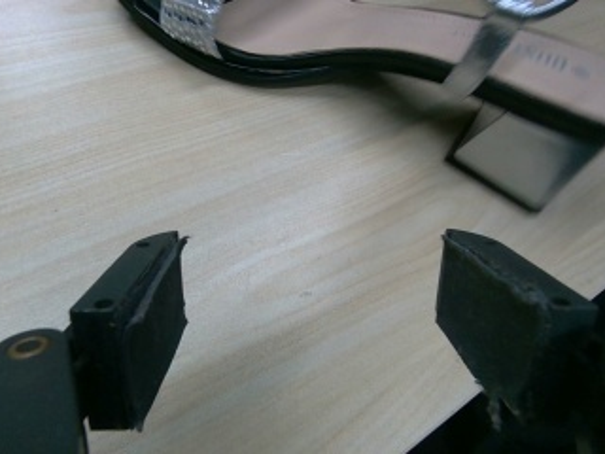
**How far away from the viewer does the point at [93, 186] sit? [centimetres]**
Maybe 15.2 cm.

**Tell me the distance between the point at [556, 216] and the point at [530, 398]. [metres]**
Roughly 0.158 m in a straight line.

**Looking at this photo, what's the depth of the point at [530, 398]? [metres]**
Estimated at 0.071 m.

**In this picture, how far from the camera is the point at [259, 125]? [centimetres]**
It's about 18.7 cm away.

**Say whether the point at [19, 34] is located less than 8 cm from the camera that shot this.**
No.

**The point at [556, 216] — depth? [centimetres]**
That's 20.1 cm.

